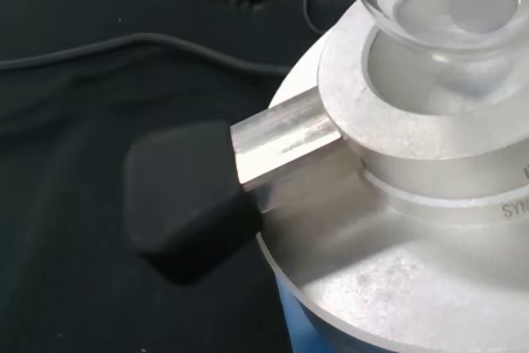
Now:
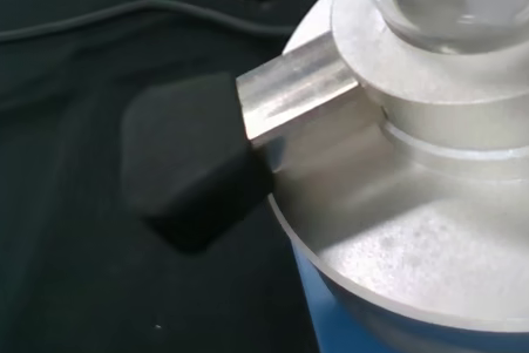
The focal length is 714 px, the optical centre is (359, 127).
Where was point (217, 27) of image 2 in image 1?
[209, 63]
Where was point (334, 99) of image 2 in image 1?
[319, 149]
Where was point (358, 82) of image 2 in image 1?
[340, 135]
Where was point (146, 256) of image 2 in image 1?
[135, 283]
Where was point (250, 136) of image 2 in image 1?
[242, 181]
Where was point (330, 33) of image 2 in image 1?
[316, 88]
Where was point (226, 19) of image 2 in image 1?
[218, 55]
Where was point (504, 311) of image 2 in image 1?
[465, 343]
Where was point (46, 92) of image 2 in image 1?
[41, 120]
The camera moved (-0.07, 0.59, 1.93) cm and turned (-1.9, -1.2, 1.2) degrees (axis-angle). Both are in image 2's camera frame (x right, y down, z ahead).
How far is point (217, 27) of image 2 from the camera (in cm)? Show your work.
In image 1: (209, 63)
Lens distortion: small
Without the rotation = (209, 63) rotated by (1.9, 1.2, -1.2) degrees = (223, 42)
Parallax in y = 42 - 27 = 15 px
Pixels from centre = 42 - 127 = -85 px
Depth = (focal length · move down - pixels from centre · move ahead) / parallax = (714 · 0.59 - (-85) · 1.93) / 15 = (421.26 - (-164.05)) / 15 = 585.31 / 15 = 39.0 cm
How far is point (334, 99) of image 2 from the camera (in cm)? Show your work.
In image 1: (319, 149)
Lens distortion: small
Without the rotation = (319, 149) rotated by (1.9, 1.2, -1.2) degrees = (334, 126)
Parallax in y = 126 - 99 = 27 px
Pixels from centre = 126 - 127 = -1 px
Depth = (focal length · move down - pixels from centre · move ahead) / parallax = (714 · 0.59 - (-1) · 1.93) / 27 = (421.26 - (-1.93)) / 27 = 423.19 / 27 = 15.7 cm
